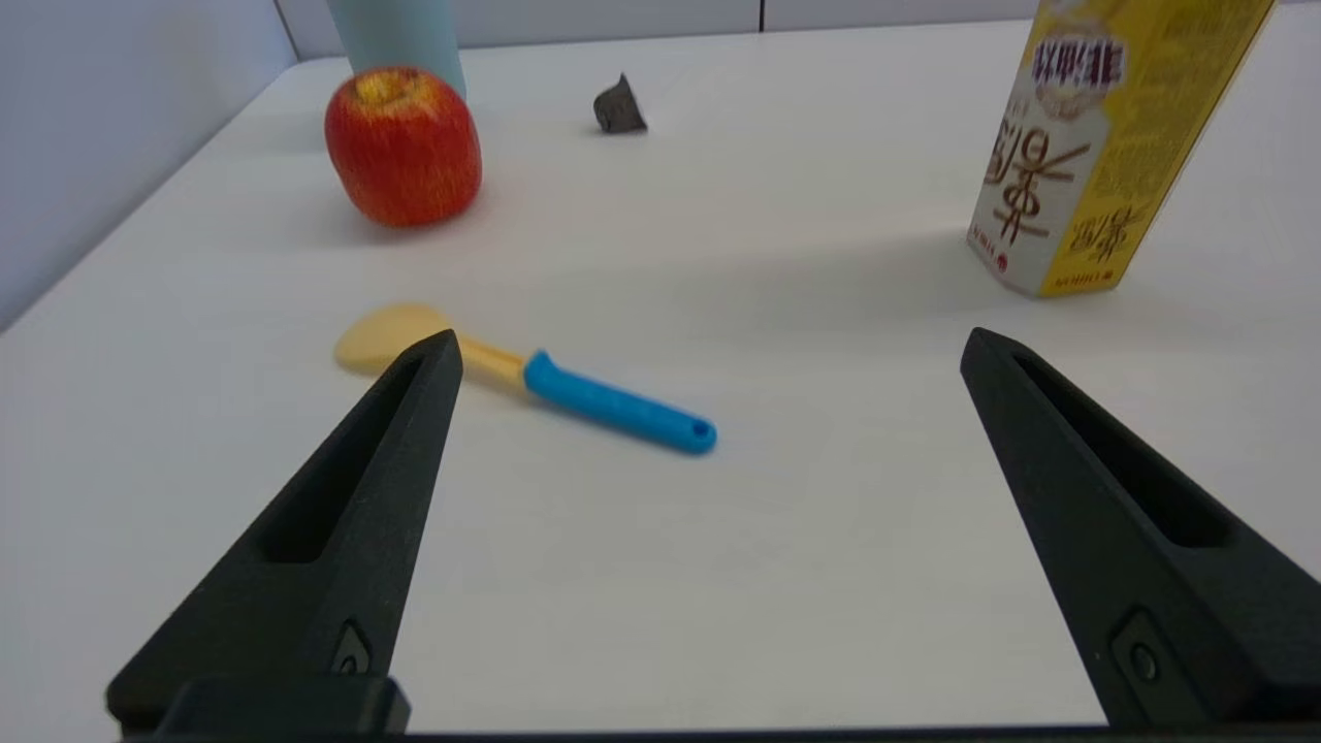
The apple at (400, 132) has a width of 7.3 cm.
